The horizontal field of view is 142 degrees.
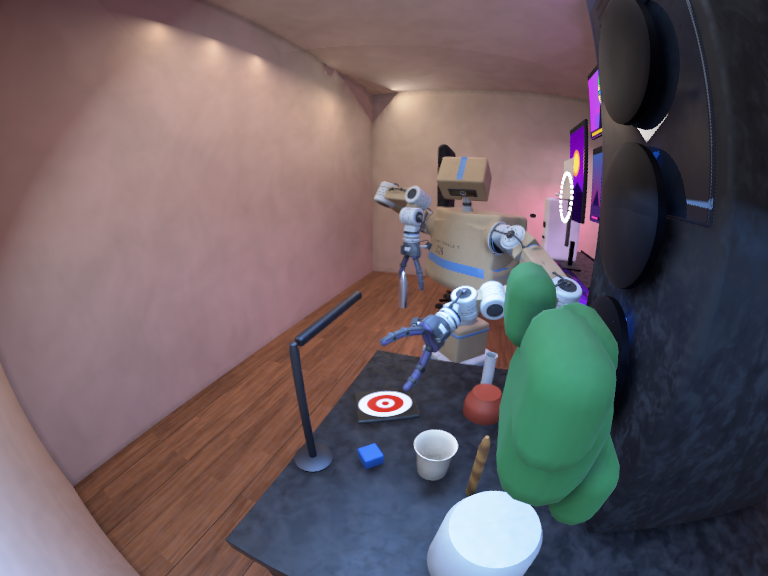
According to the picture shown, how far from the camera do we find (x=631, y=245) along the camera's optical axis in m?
0.424

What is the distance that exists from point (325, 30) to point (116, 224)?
2.349 metres

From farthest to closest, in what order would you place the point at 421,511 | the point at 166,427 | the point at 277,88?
the point at 277,88, the point at 166,427, the point at 421,511

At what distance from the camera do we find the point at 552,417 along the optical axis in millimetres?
155

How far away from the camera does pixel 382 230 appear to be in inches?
191.57

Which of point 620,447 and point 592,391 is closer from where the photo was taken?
point 592,391

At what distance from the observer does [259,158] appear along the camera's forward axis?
230.0cm

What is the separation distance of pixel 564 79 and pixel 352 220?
3410 mm

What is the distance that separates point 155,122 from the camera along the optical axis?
1323 mm

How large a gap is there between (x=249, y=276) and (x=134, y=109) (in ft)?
5.235

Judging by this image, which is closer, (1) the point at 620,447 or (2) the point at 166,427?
(1) the point at 620,447

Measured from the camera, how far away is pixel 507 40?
2.091 metres

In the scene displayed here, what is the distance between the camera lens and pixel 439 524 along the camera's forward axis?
0.493m

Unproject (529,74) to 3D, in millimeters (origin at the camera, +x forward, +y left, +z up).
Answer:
(2815, -1751, 2570)

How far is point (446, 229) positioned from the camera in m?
1.196

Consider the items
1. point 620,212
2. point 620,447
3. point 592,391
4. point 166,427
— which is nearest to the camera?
point 592,391

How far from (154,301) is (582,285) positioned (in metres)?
2.892

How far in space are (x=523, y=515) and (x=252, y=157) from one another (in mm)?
2678

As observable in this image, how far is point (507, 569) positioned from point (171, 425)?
82.15 inches

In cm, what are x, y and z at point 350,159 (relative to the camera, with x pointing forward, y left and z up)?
(387.0, 44.7, 171.4)

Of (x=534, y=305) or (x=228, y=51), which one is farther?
(x=228, y=51)

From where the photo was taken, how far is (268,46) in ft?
6.622

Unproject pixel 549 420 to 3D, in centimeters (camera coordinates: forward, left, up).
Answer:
(15.6, -10.0, -8.0)
